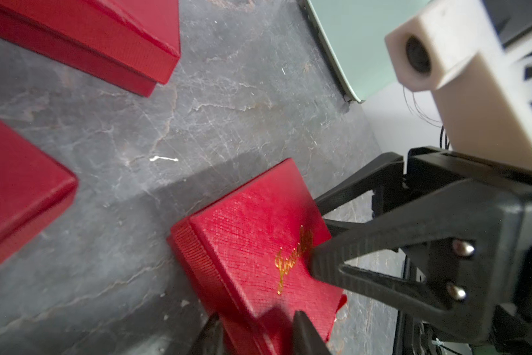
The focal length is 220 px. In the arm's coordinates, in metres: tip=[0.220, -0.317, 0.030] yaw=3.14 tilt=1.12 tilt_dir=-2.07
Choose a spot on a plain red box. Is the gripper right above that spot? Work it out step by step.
Plain red box: pixel (10, 188)
Going straight down, the gripper lands at: (256, 315)
Offset right in the picture ≈ -0.085 m
Offset up in the picture ≈ 0.027 m
Picture right, in the arm's axes = (cos(yaw), sin(yaw)) = (cos(3.14), sin(3.14)) = (-1.000, 0.002)
Picture up, in the arm's axes = (-sin(yaw), cos(yaw)) = (-0.002, -1.000)
Move = offset right × picture right + offset up × picture up = -0.085 × (-1.000, 0.002) + 0.027 × (-0.002, -1.000) = (0.085, -0.027) m
Target = tip + move = (0.220, -0.317) + (0.085, -0.027) = (0.305, -0.344) m
Distance to move = √(0.085² + (-0.027)²) = 0.089 m
Lined up (within 0.02 m)? 0.089 ≥ 0.02, so no
